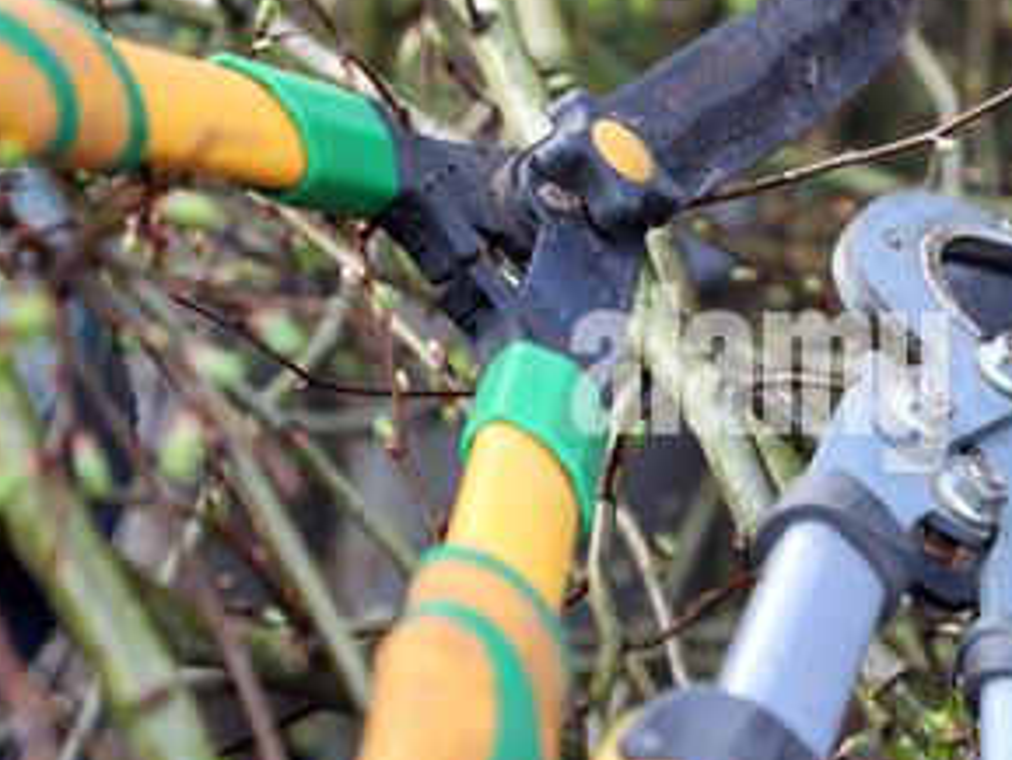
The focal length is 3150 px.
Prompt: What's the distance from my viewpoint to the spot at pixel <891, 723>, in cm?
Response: Its depth is about 126.6 cm.

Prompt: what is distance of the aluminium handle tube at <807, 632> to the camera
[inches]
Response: 40.7 in from the camera.

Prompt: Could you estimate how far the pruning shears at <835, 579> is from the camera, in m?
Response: Roughly 1.053 m.

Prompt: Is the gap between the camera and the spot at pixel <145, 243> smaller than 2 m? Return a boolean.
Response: True

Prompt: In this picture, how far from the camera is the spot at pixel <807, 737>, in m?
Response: It's about 1.015 m away.

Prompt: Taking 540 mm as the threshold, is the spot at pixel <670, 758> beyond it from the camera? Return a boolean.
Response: True

